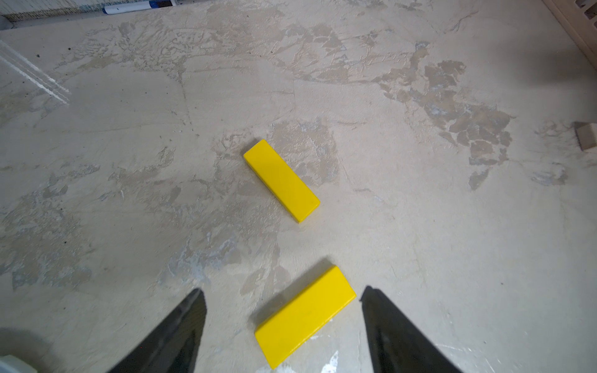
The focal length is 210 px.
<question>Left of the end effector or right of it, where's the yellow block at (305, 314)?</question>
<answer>right</answer>
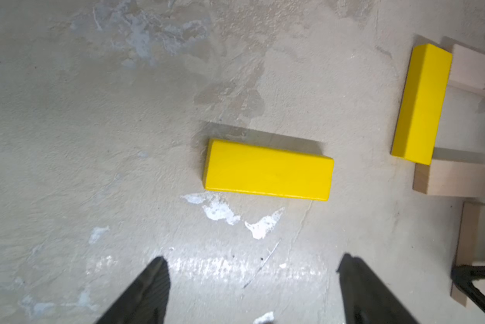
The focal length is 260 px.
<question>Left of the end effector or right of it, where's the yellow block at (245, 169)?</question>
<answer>left</answer>
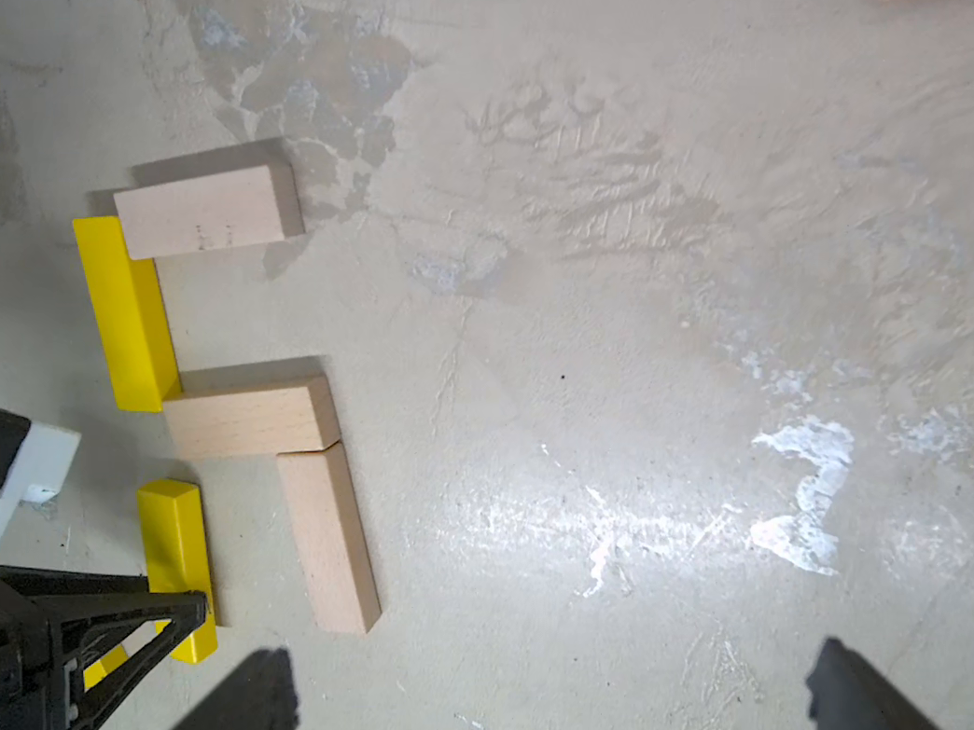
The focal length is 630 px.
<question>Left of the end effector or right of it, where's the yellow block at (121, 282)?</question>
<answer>left</answer>
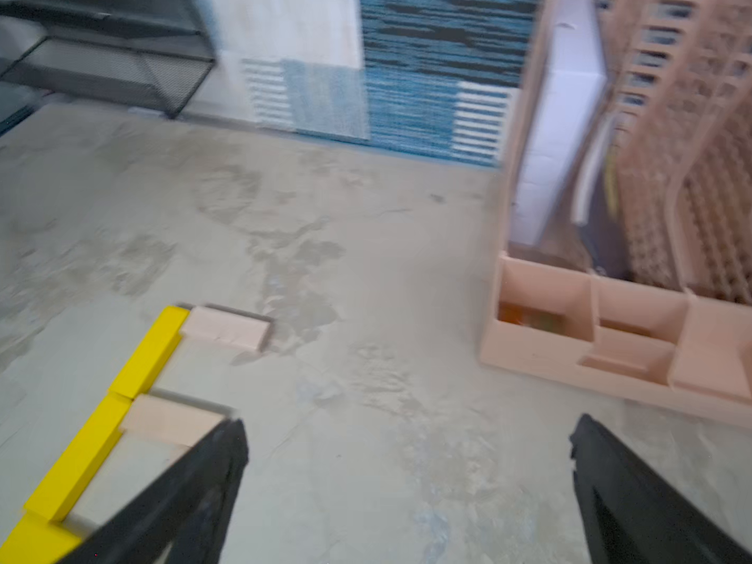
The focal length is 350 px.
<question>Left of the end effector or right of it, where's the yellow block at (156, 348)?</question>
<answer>left</answer>
